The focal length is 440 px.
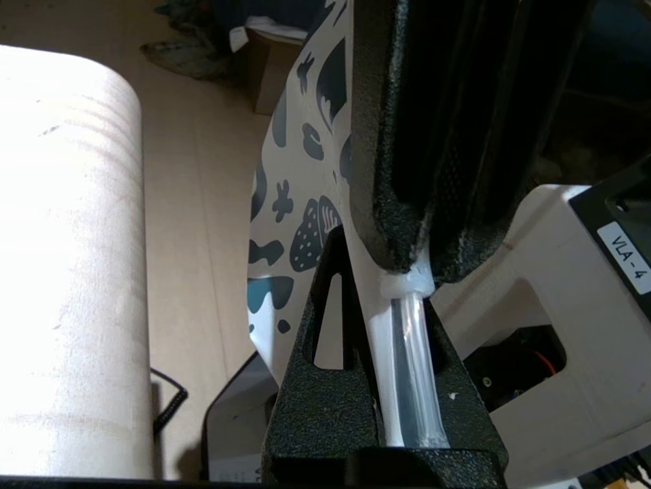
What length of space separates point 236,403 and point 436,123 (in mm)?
691

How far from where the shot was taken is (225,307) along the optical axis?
1.067m

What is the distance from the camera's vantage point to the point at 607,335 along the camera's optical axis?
22.8 cm

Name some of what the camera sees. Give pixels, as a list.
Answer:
- bag (295, 203)

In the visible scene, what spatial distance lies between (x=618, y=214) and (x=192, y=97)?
145.8cm

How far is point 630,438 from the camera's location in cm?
22.9

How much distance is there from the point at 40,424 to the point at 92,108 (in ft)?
0.565

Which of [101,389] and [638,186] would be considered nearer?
[101,389]

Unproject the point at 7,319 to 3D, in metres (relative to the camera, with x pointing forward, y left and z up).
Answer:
(0.161, 0.119, -0.028)

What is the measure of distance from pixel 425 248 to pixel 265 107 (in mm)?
1508

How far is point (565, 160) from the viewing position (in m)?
1.900

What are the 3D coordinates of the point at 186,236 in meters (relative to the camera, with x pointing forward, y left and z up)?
(1.151, 0.365, 0.019)

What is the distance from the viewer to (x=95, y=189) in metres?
0.214

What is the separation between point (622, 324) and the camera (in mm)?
220

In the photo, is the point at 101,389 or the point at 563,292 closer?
the point at 101,389

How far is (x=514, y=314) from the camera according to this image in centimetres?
32.1

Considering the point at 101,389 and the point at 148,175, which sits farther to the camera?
the point at 148,175

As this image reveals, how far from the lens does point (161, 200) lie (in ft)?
3.905
